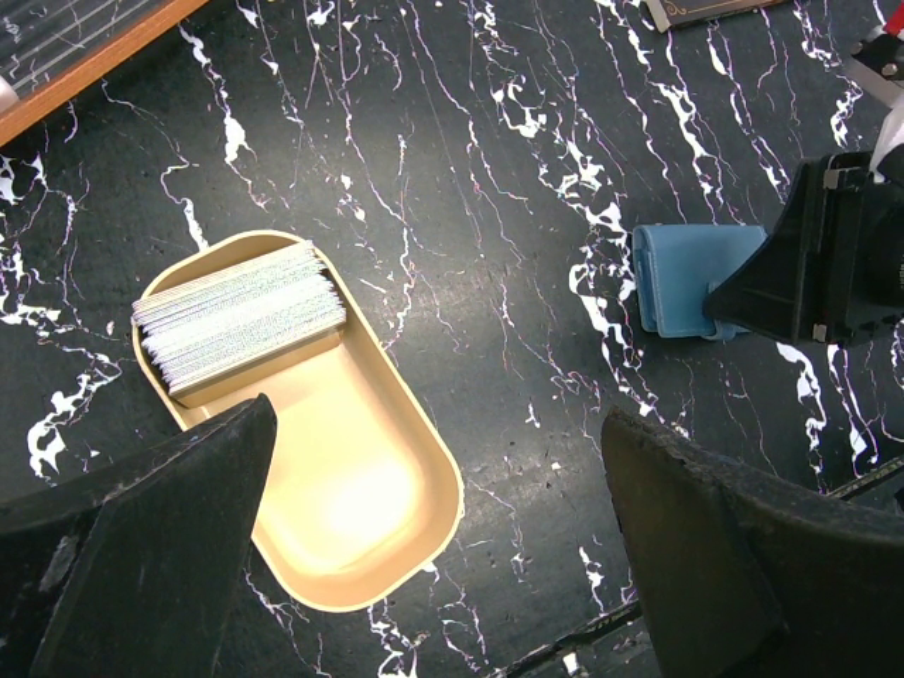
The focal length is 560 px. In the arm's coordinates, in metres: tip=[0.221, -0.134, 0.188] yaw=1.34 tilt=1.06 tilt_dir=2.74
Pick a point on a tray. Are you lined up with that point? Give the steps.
Tray: at (359, 509)
Spot straight below the gripper: (351, 423)
Error right in the picture ≈ 0.006 m
Error up in the picture ≈ -0.047 m
Picture right, in the arm's axes = (cos(yaw), sin(yaw)) = (cos(1.34), sin(1.34)) = (0.229, 0.973)
Picture up, in the arm's axes = (-sin(yaw), cos(yaw)) = (-0.973, 0.229)
Move = error right · picture right + error up · picture up = 0.006 · (0.229, 0.973) + (-0.047) · (-0.973, 0.229) = (0.047, -0.005) m
New position = tip + move = (0.221, -0.134) + (0.047, -0.005) = (0.268, -0.139) m
Length of the move = √(0.047² + (-0.005)²) = 0.047 m
Lined up (within 0.02 m)? 0.047 ≥ 0.02, so no
